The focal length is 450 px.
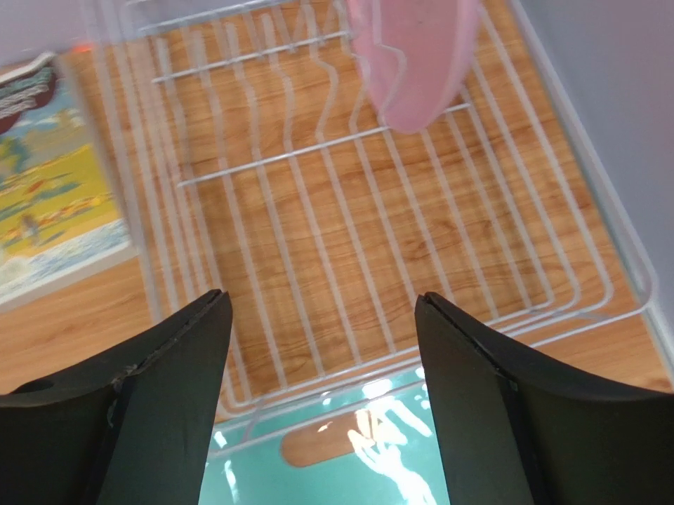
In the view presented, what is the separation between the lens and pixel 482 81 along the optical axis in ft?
1.452

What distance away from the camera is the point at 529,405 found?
6.7 centimetres

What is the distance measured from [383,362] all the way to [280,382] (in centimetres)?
8.7

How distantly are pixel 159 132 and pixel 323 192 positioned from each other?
16.2 centimetres

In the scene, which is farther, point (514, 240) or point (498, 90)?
point (498, 90)

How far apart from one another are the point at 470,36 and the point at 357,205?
172mm

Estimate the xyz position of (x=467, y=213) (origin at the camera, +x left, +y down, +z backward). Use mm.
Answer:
(-118, -35, -413)

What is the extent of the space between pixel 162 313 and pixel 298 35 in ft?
0.966

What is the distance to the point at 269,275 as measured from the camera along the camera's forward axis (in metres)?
0.391

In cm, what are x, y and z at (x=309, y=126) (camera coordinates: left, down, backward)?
(2.6, -11.8, -42.2)

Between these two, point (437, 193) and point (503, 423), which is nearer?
point (503, 423)

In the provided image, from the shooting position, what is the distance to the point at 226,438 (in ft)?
1.185

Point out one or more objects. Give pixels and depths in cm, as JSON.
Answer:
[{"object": "pink plate", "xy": [410, 58], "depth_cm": 33.8}]

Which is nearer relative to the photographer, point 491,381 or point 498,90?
point 491,381

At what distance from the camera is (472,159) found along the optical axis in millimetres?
424

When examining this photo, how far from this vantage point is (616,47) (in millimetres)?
404

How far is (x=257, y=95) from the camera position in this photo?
0.425 m

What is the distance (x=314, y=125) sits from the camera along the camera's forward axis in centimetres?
42.2
